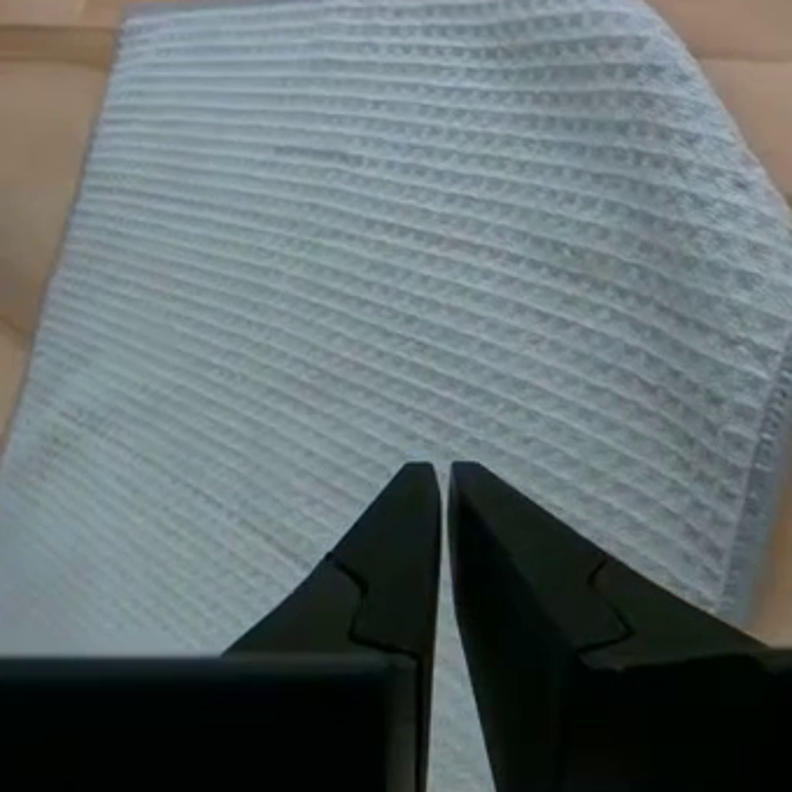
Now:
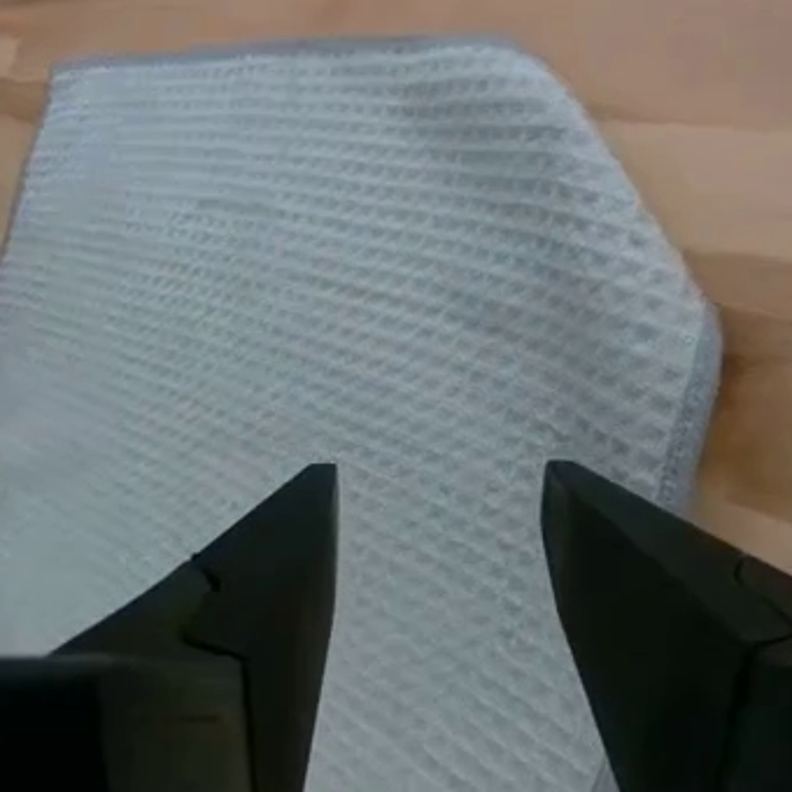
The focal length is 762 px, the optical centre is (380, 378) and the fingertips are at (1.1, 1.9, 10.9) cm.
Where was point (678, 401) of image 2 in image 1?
[777, 352]
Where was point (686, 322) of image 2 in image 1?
[790, 270]
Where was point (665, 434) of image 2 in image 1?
[764, 385]
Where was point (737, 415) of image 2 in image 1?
out of view
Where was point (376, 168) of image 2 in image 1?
[458, 112]
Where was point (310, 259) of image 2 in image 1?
[387, 206]
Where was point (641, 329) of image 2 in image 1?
[741, 277]
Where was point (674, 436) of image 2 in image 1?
[774, 388]
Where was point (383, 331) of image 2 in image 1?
[462, 280]
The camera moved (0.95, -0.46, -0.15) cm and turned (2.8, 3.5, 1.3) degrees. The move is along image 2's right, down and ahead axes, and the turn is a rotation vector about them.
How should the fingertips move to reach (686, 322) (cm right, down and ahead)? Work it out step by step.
Same point in image 1: (790, 270)
Lens distortion: small
With the camera's turn undone = (790, 270) rotated by (-2.8, -3.5, -1.3) degrees = (728, 302)
Shift in x = 728 − 686 = 42 px
Pixels from centre = 728 − 380 = 348 px
Depth = (focal length × move right − pixels from centre × move ahead) ÷ shift = (762 × 0.95 − 348 × (-0.15)) ÷ 42 = (723.9 − (-52.2)) ÷ 42 = 776.1 ÷ 42 = 18.5 cm
Right of the camera = (x − centre x) × depth ÷ focal length = (686 − 380) × 18.5 ÷ 762 = 7.4 cm
Down from the camera = (y − centre y) × depth ÷ focal length = (322 − 378) × 18.5 ÷ 762 = -1.4 cm
From the fingertips = (right, down, depth) − fingertips = (7.4, -1.4, 18.5) − (1.1, 1.9, 10.9) = (6.3, -3.3, 7.6) cm
If I closed now, would that point be between the fingertips? no
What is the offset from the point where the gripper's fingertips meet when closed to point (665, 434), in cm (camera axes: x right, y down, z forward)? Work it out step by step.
Same point in image 1: (764, 385)
Lens distortion: small
With the camera's turn undone = (764, 385) rotated by (-2.8, -3.5, -1.3) degrees = (708, 414)
Shift in x = 708 − 665 = 43 px
Pixels from centre = 708 − 380 = 328 px
Depth = (focal length × move right − pixels from centre × move ahead) ÷ shift = (762 × 0.95 − 328 × (-0.15)) ÷ 43 = (723.9 − (-49.2)) ÷ 43 = 773.1 ÷ 43 = 18.0 cm
Right of the camera = (x − centre x) × depth ÷ focal length = (665 − 380) × 18.0 ÷ 762 = 6.7 cm
Down from the camera = (y − centre y) × depth ÷ focal length = (434 − 378) × 18.0 ÷ 762 = 1.3 cm
From the fingertips = (right, down, depth) − fingertips = (6.7, 1.3, 18.0) − (1.1, 1.9, 10.9) = (5.6, -0.6, 7.1) cm
If I closed now, would that point be between the fingertips? no
